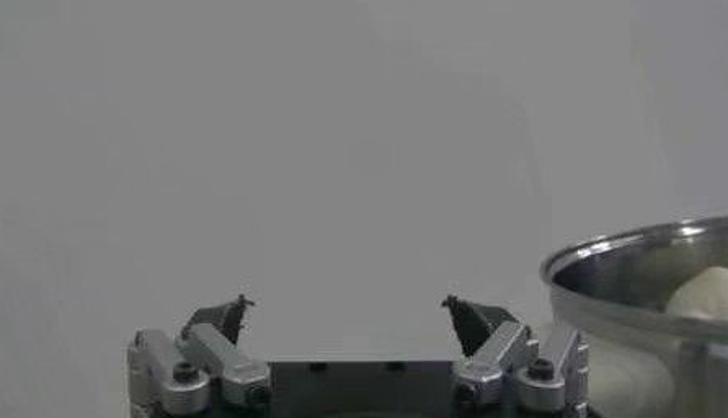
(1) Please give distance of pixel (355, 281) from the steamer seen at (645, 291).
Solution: Roughly 29.2 centimetres
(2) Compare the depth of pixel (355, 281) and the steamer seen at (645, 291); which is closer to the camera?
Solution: The steamer seen at (645, 291)
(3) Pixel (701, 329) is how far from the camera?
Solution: Roughly 25.0 centimetres
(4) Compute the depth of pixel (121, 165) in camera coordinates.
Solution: Roughly 55.6 centimetres
